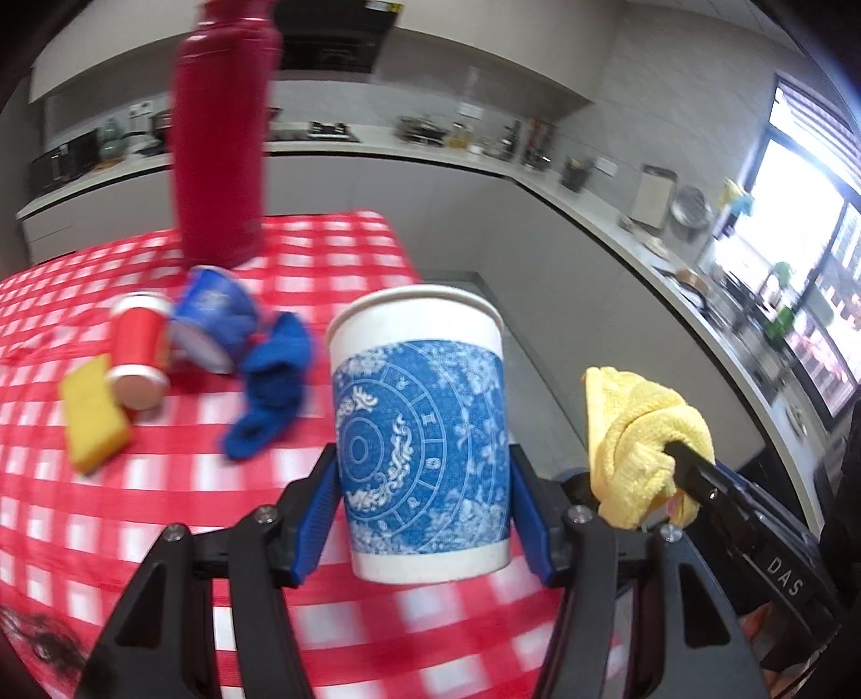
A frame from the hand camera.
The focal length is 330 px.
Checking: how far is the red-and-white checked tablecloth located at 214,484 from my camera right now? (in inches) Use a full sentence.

From the lens, the red-and-white checked tablecloth located at 214,484 is about 7.4 inches away.

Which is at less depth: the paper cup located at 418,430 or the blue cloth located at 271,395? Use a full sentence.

From the camera's viewpoint, the closer of the paper cup located at 418,430 and the blue cloth located at 271,395 is the paper cup.

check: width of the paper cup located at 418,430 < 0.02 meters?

no

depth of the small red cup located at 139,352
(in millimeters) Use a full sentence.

From where the picture was taken, the small red cup located at 139,352 is about 183 millimeters away.

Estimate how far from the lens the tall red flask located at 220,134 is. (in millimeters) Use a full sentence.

The tall red flask located at 220,134 is at a depth of 230 millimeters.

